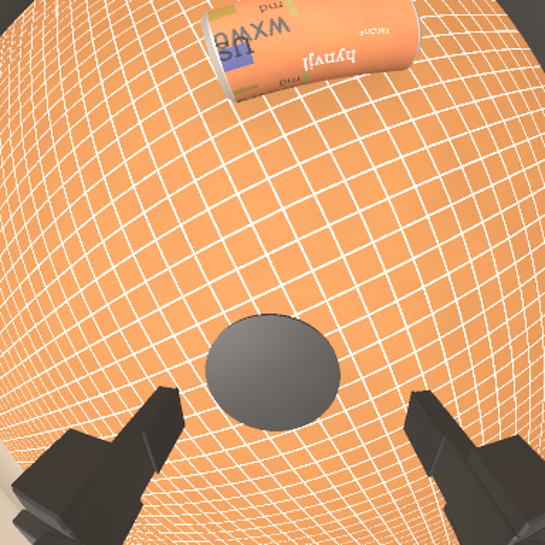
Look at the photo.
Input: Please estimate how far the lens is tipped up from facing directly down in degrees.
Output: 10°
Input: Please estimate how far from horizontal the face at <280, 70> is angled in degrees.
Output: 70°
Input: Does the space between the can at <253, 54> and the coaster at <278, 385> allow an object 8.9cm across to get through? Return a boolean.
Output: true
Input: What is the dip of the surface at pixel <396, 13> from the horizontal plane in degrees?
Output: 24°
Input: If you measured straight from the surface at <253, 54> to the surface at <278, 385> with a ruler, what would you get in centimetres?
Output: 20.9cm
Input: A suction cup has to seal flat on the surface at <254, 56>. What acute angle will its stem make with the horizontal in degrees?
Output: 42°
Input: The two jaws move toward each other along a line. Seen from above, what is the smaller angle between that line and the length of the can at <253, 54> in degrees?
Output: 17°
